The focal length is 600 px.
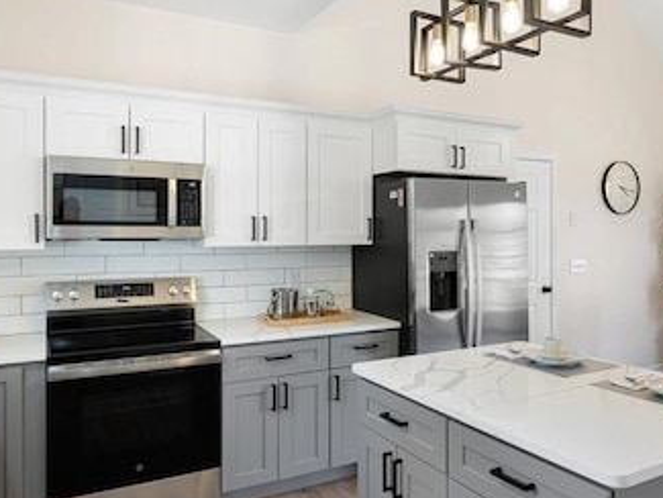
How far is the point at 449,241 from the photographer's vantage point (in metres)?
3.59

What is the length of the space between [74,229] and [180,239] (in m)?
0.54

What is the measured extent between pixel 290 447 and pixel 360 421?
1049 mm

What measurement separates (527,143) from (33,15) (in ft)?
12.0

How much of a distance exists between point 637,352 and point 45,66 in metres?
5.42

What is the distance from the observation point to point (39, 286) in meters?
3.42

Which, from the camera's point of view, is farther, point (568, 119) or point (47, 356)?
point (568, 119)

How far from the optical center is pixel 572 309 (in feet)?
17.2

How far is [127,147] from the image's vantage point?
327 centimetres

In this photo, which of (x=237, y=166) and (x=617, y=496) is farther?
(x=237, y=166)

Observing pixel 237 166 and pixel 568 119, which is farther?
pixel 568 119

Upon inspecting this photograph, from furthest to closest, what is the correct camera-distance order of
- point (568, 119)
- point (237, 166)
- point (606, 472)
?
point (568, 119)
point (237, 166)
point (606, 472)

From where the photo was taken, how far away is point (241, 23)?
3.86 m

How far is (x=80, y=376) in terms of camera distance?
9.47 ft

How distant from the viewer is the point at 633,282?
18.2ft

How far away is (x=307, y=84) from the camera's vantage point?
4.09m

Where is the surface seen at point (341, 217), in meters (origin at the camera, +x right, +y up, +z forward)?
(0.08, 0.21, 3.82)

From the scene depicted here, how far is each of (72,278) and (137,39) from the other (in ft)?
4.71

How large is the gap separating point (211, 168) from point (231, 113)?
1.13 ft

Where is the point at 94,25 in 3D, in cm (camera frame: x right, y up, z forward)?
(-134, 129, 356)

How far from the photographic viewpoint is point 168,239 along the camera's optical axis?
11.3ft

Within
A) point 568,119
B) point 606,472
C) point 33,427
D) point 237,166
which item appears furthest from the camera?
point 568,119

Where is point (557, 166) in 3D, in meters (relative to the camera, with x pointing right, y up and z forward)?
(2.03, 0.74, 5.13)
